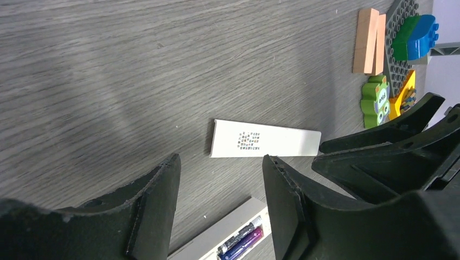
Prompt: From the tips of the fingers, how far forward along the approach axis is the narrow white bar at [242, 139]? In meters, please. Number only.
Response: 0.036

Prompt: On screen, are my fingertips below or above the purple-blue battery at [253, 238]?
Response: Above.

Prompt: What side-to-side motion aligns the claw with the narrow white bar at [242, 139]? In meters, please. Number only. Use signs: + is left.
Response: -0.013

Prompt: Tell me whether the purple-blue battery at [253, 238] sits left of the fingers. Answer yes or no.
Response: No.

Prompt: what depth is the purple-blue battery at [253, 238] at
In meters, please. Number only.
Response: 0.193

